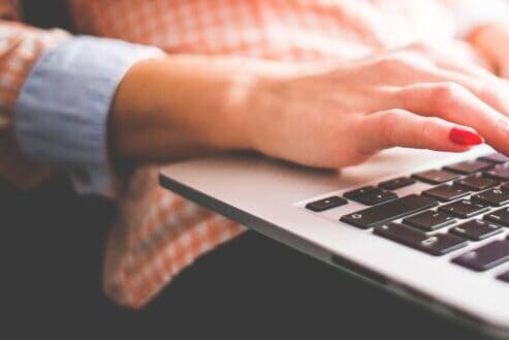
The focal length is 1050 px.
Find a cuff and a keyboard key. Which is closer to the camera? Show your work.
Cuff: at (75, 106), depth ≈ 58.6 cm
Keyboard key: at (388, 211), depth ≈ 49.0 cm
Compare the depths: 49.0 < 58.6
Closer: keyboard key
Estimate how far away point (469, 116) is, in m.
0.524
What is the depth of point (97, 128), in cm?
59.0
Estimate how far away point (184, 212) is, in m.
0.579
